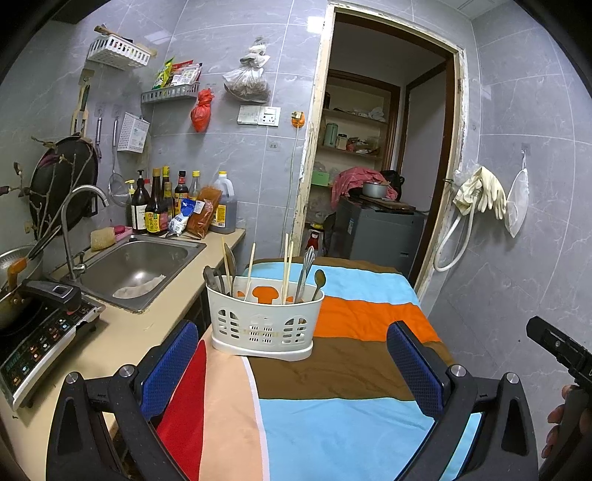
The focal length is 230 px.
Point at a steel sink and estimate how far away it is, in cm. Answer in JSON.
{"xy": [137, 265], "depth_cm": 74.7}
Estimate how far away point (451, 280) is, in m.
0.988
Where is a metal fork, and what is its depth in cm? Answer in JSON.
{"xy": [306, 266], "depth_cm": 38.0}
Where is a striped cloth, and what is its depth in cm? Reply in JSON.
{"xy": [344, 403], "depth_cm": 29.4}
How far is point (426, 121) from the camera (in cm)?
131.8
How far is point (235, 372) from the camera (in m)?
0.333
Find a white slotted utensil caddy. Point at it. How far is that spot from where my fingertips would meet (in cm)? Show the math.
Where the fingertips would meet: pixel (292, 317), depth ≈ 13.1 cm
White slotted utensil caddy: pixel (262, 326), depth ≈ 34.1 cm
Ahead = object depth − fingertip depth = 34.1 − 13.1 = 21.0 cm
Right of the fingertips ≈ -4.7 cm
Down from the fingertips ≈ 7.0 cm
Straight-line distance = √(ahead² + right² + down²) = √(21.0² + (-4.7)² + 7.0²) = 22.6 cm
